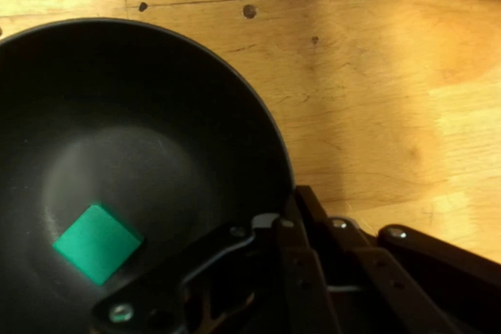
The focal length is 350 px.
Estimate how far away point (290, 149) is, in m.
0.236
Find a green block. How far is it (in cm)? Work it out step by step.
Pixel: (98, 244)
Edge pixels: (74, 221), (123, 264)
Apparent size = sqrt((123 - 74)**2 + (264 - 221)**2) = 65 px
Actual size ~ 3.7 cm
Depth = focal length * actual size / apparent size = 350 * 3.7 / 65 = 19.9 cm
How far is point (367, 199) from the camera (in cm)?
24.2
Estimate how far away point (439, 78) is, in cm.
25.6
